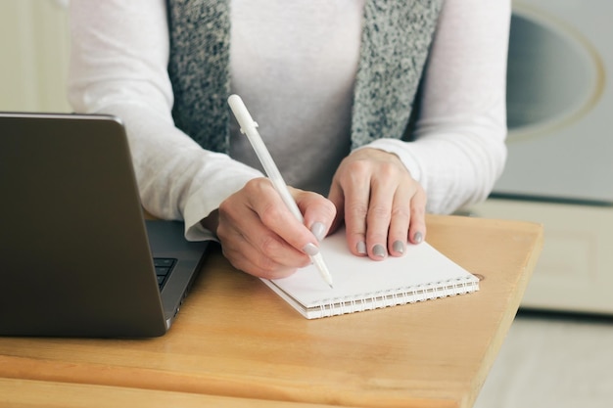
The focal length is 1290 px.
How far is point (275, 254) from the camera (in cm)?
83.9
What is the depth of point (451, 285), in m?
0.837
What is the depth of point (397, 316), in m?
0.805
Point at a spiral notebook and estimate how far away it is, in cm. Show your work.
Location: (372, 280)
Edge pixels: (270, 288), (474, 276)
Size in pixels = √((474 - 270)² + (288 - 276)²) = 204 px
Physical size ≈ 13.2 cm
Distance = focal length × physical size / size in pixels = 1290 × 13.2 / 204 = 83.5 cm
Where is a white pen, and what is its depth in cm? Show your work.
Location: (271, 169)
Edge pixels: (232, 95), (330, 287)
Size in pixels = √((330 - 232)² + (287 - 95)²) = 216 px
Physical size ≈ 14.3 cm
Distance = focal length × physical size / size in pixels = 1290 × 14.3 / 216 = 85.4 cm
